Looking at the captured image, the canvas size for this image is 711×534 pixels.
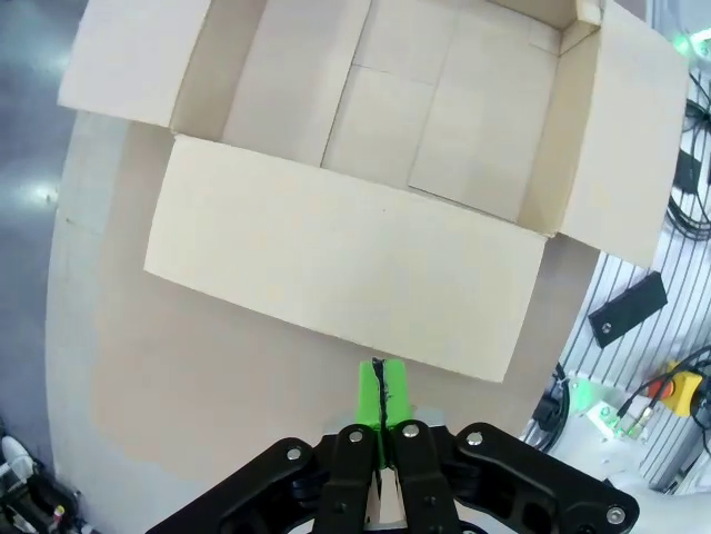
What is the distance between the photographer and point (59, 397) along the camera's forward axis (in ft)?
5.257

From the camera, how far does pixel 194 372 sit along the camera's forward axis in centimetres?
48.3

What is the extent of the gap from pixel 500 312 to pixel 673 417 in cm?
60.4

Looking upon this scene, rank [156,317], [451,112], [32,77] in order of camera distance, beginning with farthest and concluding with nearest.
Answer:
1. [32,77]
2. [156,317]
3. [451,112]

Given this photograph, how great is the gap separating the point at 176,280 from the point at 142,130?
0.238 meters

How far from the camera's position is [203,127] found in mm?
383

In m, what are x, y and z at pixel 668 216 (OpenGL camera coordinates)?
(0.501, 0.088, -0.495)

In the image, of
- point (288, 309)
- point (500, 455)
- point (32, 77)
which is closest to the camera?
point (500, 455)

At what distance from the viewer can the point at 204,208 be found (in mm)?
332

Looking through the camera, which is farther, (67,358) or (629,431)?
(67,358)

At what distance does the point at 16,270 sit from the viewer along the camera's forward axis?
1529 mm

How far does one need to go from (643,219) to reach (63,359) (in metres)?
2.141

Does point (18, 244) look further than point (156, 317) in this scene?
Yes

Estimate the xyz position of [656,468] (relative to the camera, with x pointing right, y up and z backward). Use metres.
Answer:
(0.617, -0.402, -0.577)

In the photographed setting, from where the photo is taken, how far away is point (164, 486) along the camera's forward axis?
158.8cm

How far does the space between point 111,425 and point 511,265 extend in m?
0.606

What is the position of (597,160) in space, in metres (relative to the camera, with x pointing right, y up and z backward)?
(0.209, 0.095, -0.291)

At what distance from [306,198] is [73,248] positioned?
5.353ft

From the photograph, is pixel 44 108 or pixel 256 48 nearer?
pixel 256 48

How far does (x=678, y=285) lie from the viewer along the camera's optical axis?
527 millimetres

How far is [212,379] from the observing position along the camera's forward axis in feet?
1.579

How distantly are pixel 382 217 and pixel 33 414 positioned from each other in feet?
8.001

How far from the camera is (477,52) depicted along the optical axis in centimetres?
38.2
